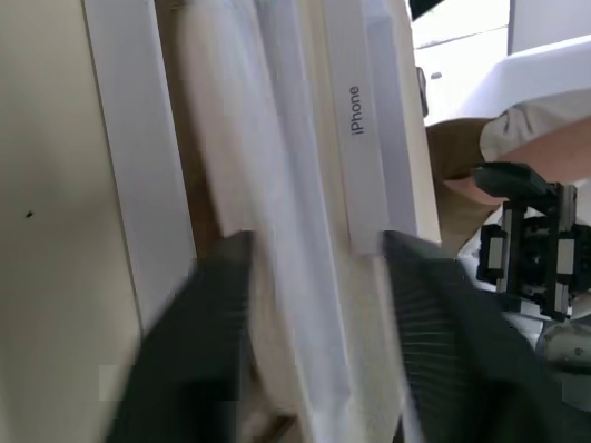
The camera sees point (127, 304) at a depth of 11 cm.
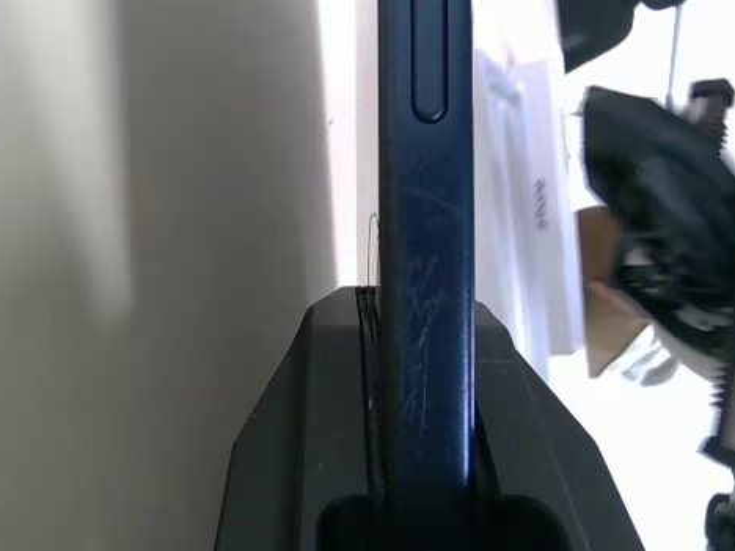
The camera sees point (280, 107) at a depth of 13 cm.
